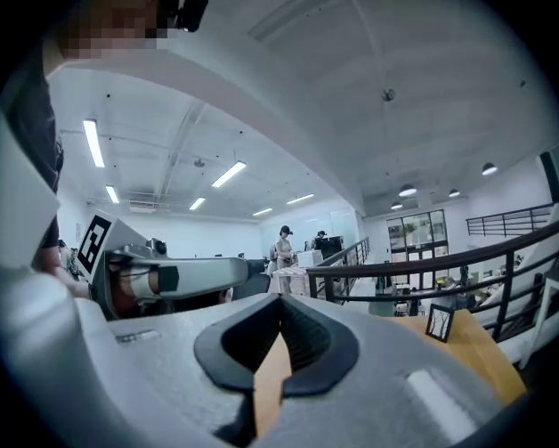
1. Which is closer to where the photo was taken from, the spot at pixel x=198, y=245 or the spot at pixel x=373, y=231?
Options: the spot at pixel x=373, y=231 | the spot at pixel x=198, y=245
the spot at pixel x=198, y=245
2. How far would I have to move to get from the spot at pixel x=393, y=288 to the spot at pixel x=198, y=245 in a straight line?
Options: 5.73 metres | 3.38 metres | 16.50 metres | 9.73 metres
9.73 metres
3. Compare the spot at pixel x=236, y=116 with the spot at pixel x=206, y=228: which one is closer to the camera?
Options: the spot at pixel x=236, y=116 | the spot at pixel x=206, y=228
the spot at pixel x=236, y=116
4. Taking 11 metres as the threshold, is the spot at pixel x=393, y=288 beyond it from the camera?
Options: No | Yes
No
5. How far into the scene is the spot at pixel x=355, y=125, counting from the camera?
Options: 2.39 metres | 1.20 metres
2.39 metres
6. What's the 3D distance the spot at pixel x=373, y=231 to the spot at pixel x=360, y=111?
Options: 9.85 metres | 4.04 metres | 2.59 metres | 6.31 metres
6.31 metres
